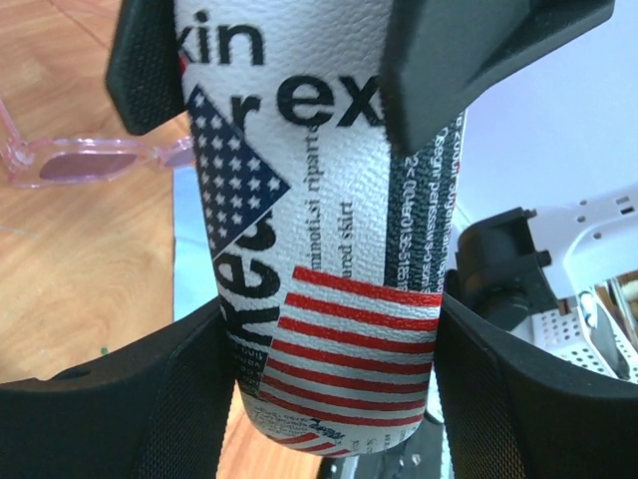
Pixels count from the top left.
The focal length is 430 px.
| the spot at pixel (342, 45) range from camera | 7.7 cm. |
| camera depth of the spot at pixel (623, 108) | 52.9 cm. |
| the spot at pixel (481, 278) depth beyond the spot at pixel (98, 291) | 10.4 cm. |
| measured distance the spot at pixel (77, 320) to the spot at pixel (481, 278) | 27.9 cm. |
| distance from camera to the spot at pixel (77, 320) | 22.1 cm. |
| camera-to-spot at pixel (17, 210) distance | 22.5 cm. |
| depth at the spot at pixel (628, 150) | 55.7 cm. |
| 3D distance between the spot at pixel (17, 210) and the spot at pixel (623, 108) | 64.0 cm. |
